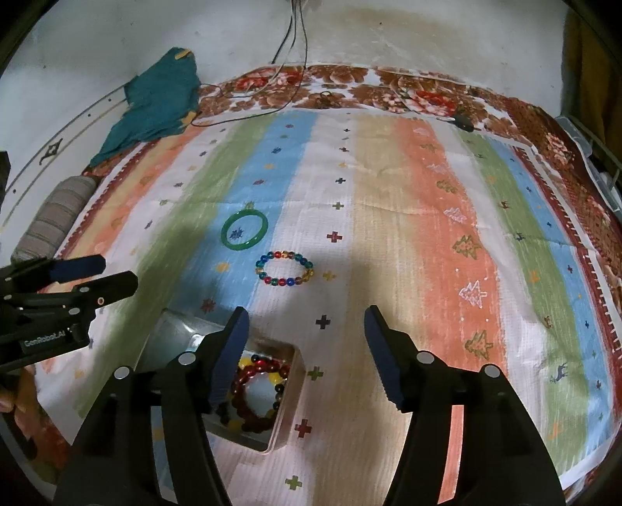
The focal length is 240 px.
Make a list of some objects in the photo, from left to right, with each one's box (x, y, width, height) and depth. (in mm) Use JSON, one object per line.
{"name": "teal cloth", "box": [89, 47, 111, 120], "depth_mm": 632}
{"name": "colorful beaded bracelet", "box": [215, 355, 75, 79], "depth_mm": 184}
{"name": "green bangle", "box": [221, 209, 48, 42], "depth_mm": 325}
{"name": "colorful beaded bracelet", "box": [255, 251, 59, 35], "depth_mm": 278}

